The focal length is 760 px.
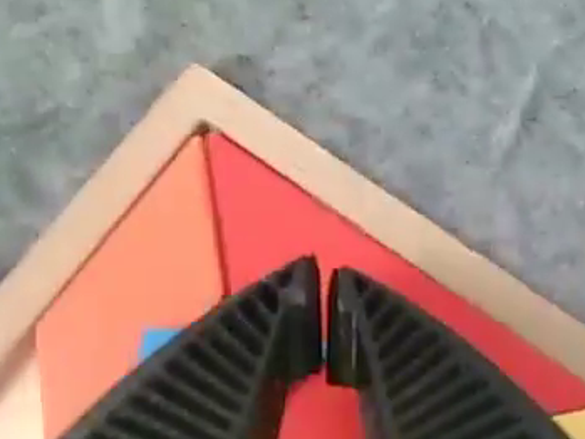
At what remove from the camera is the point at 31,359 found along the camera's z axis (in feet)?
0.516

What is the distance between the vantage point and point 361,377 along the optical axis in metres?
0.110

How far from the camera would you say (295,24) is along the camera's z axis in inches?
6.99

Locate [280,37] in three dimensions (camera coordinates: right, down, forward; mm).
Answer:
(-3, -43, 177)

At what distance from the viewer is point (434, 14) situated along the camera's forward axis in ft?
0.584

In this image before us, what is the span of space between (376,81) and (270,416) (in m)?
0.092

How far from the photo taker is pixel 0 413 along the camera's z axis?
15.6cm

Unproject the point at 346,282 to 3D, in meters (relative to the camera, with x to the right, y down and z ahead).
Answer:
(0.009, 0.010, 0.122)

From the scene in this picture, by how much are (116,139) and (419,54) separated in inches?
2.83

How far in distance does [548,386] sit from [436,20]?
87 mm

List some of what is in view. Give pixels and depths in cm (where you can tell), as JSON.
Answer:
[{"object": "red triangle", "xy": [436, 300]}, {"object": "tray", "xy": [416, 238], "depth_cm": 15.6}]

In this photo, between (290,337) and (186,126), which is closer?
(290,337)

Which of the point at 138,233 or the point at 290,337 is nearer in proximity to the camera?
the point at 290,337

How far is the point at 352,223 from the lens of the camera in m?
0.157

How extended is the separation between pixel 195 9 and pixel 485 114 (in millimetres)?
72

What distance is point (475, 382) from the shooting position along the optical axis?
3.85 inches

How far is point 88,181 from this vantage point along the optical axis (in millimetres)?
168

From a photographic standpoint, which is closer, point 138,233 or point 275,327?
point 275,327
